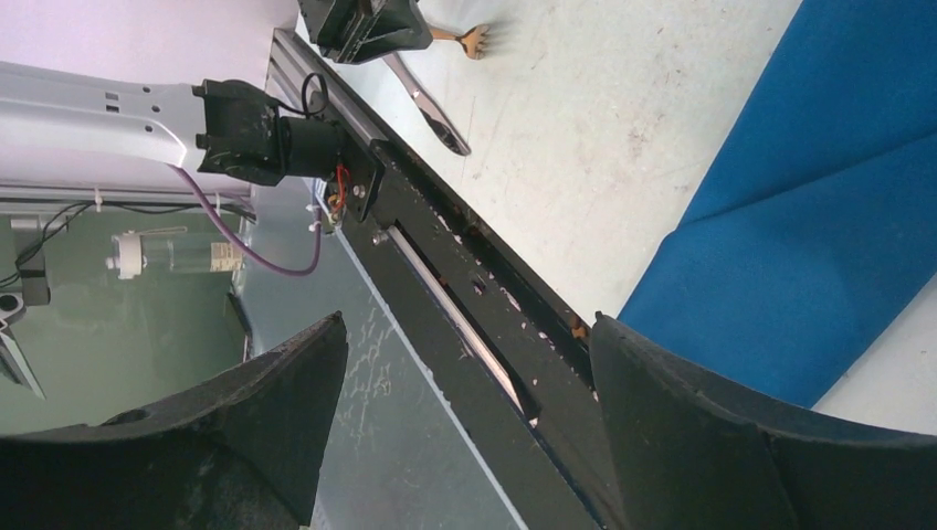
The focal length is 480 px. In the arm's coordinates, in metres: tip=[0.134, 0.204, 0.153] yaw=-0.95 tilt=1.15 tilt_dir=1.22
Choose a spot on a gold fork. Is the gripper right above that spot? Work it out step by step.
Gold fork: pixel (473, 39)
Going straight down, the gripper lands at: (670, 295)
Error right in the image ≈ -0.169 m
Error up in the image ≈ 0.180 m
Image right, in the arm's axes = (cos(yaw), sin(yaw)) = (cos(-0.95), sin(-0.95)) = (0.582, -0.813)
Image up, in the arm's axes = (-sin(yaw), cos(yaw)) = (0.813, 0.582)
Move = error right * image right + error up * image up = -0.169 * (0.582, -0.813) + 0.180 * (0.813, 0.582) = (0.048, 0.242) m
Target = tip + move = (0.134, 0.204) + (0.048, 0.242) = (0.182, 0.446) m
Distance to move = sqrt(0.048^2 + 0.242^2) = 0.247 m
Lined up (within 0.02 m)? 0.247 >= 0.02, so no
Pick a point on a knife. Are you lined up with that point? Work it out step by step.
Knife: pixel (434, 116)
Going straight down, the gripper lands at: (670, 295)
Error right in the image ≈ -0.222 m
Error up in the image ≈ 0.133 m
Image right, in the arm's axes = (cos(yaw), sin(yaw)) = (cos(-0.95), sin(-0.95)) = (0.582, -0.813)
Image up, in the arm's axes = (-sin(yaw), cos(yaw)) = (0.813, 0.582)
Move = error right * image right + error up * image up = -0.222 * (0.582, -0.813) + 0.133 * (0.813, 0.582) = (-0.021, 0.258) m
Target = tip + move = (0.134, 0.204) + (-0.021, 0.258) = (0.113, 0.462) m
Distance to move = sqrt((-0.021)^2 + 0.258^2) = 0.259 m
Lined up (within 0.02 m)? 0.259 >= 0.02, so no
